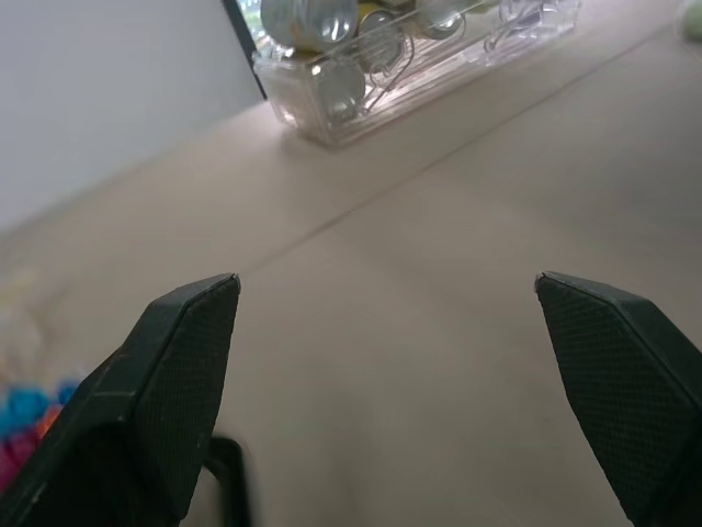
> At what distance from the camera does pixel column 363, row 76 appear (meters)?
0.402 m
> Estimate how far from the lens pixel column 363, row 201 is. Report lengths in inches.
12.6 in
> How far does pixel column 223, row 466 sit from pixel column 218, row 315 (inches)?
4.0 in
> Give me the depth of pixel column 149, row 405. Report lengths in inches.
2.3 in
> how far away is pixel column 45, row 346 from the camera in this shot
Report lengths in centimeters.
30.5 cm
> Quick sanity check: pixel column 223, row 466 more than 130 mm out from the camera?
Yes
